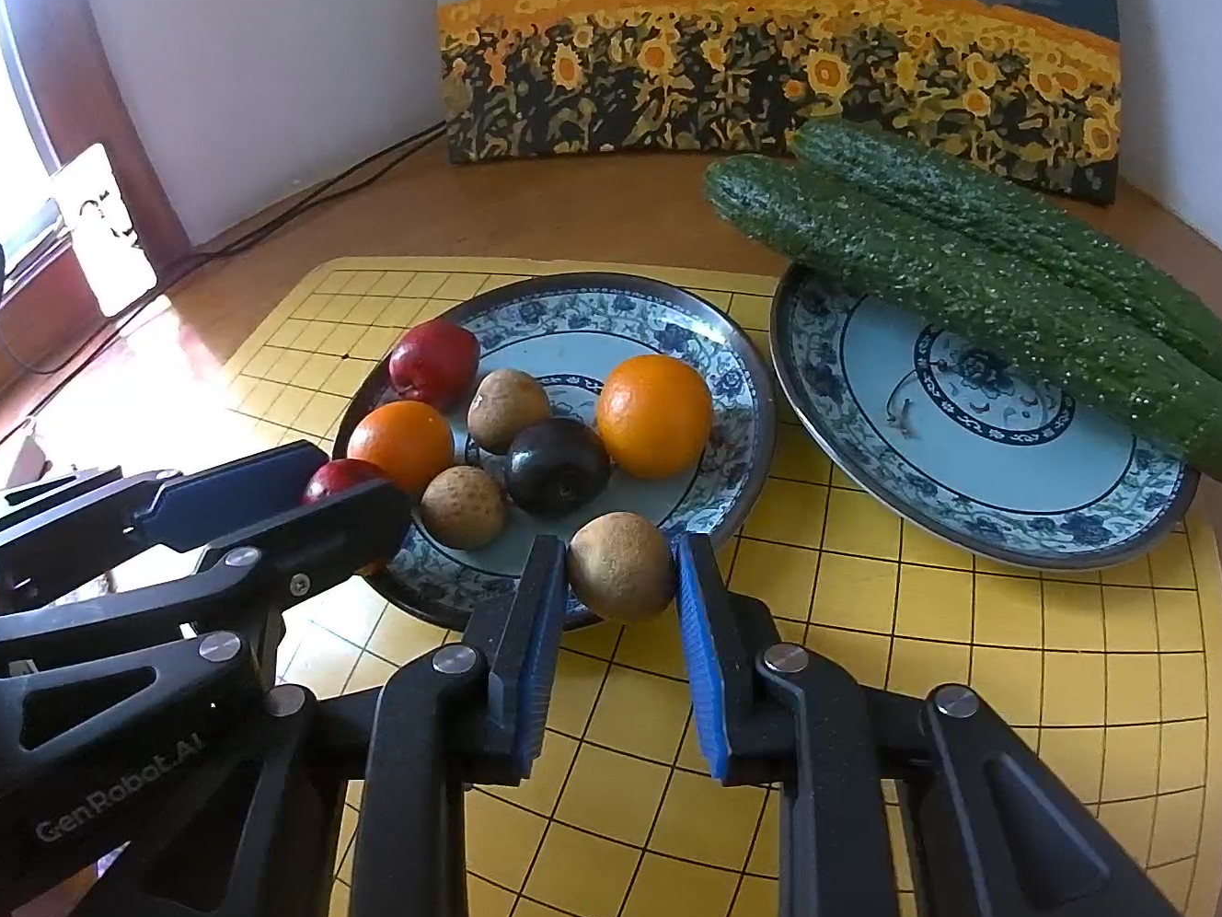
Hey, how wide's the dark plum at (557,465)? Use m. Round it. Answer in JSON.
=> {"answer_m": 0.03}
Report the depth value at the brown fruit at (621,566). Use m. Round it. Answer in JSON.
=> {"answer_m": 0.11}
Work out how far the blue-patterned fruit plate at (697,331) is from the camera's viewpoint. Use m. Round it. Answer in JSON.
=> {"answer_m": 0.20}
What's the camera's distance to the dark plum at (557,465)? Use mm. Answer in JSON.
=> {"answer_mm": 151}
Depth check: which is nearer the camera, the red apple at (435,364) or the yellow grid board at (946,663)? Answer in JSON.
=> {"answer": "yellow grid board"}
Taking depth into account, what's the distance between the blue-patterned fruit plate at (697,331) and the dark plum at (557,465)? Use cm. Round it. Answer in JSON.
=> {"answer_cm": 8}
